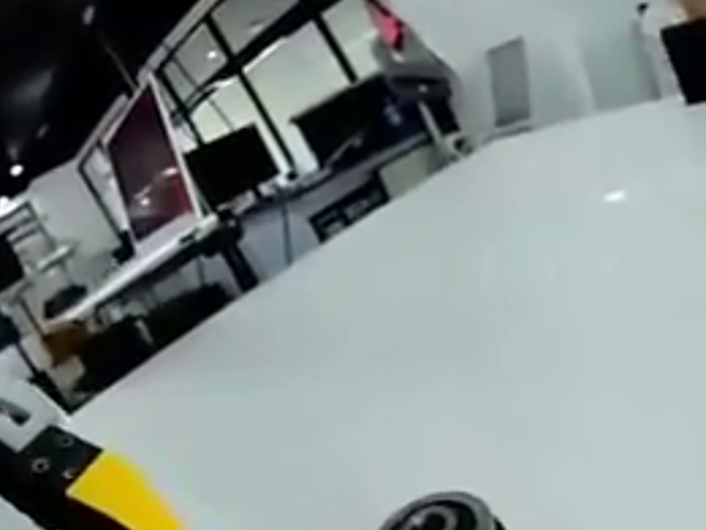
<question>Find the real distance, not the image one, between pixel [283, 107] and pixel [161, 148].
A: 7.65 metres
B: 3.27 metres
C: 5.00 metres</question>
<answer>B: 3.27 metres</answer>
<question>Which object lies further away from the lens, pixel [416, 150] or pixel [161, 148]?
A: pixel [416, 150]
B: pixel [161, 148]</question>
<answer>A: pixel [416, 150]</answer>
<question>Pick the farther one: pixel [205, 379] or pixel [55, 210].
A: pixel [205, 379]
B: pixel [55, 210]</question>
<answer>B: pixel [55, 210]</answer>
